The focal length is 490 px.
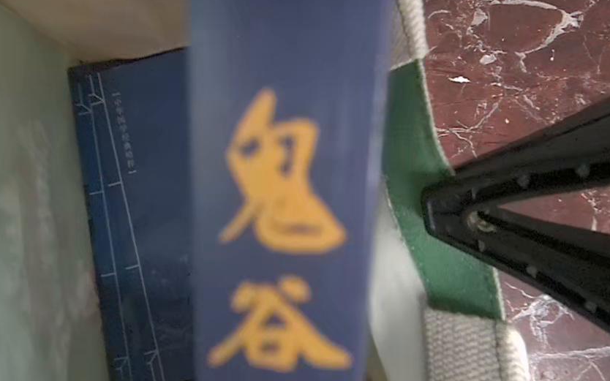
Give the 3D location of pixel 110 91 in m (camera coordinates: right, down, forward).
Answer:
(-0.127, -0.061, 0.308)

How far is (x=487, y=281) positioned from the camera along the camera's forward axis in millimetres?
161

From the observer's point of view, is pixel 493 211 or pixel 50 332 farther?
pixel 50 332

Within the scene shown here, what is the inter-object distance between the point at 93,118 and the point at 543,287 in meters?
0.269

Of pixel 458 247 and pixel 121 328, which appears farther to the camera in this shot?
pixel 121 328

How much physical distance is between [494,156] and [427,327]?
0.205 ft

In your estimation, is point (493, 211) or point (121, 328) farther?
point (121, 328)

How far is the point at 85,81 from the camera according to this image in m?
0.307

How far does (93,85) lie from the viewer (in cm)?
30.7

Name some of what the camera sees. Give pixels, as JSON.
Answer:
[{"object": "navy book", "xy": [278, 83]}]

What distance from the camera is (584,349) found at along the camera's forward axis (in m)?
0.403

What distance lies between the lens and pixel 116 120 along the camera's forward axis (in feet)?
1.010

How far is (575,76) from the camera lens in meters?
0.399

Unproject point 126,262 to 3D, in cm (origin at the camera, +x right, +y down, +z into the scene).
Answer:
(-11.4, 4.1, 31.0)

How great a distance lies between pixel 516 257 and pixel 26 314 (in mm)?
191

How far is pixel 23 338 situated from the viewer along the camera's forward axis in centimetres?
20.1

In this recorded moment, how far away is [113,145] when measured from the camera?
12.11 inches

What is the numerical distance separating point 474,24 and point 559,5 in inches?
2.83
